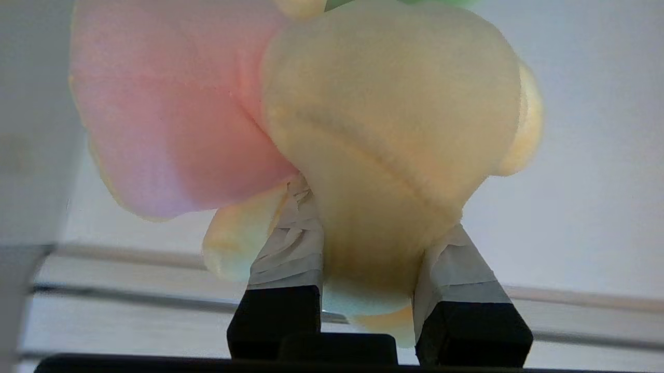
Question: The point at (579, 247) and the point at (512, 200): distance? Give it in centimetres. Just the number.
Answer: 5.5

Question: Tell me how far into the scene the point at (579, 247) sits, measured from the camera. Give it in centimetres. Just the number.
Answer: 22.1

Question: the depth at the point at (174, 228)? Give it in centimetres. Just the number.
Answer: 20.7

